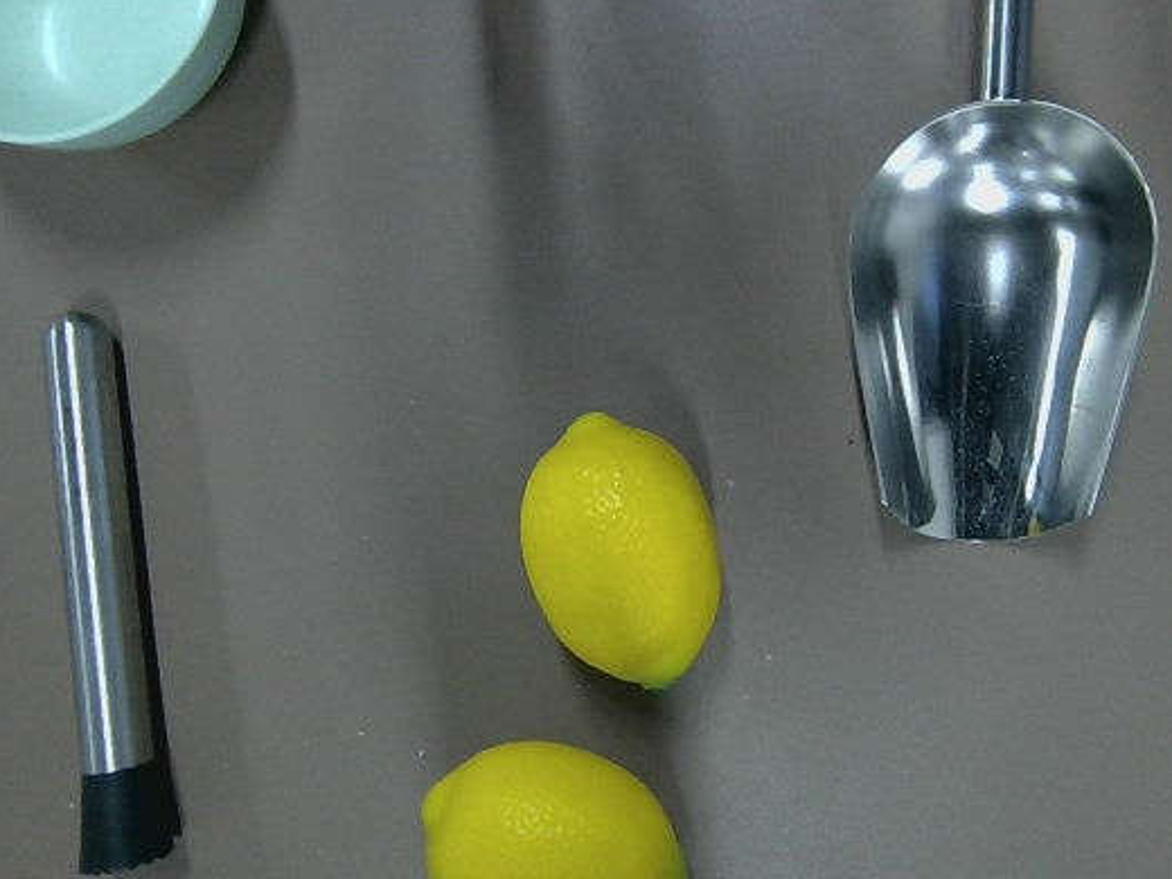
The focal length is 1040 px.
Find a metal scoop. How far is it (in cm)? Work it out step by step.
Pixel: (1004, 228)
Endpoints: (862, 203), (1150, 203)
Size in the image = 1150 - 862 = 288 px
Real size ~ 9.0 cm
Depth = focal length * real size / size in the image = 1040 * 9.0 / 288 = 32.5 cm
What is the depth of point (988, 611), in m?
0.368
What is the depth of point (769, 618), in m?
0.377
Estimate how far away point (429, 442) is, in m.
0.397
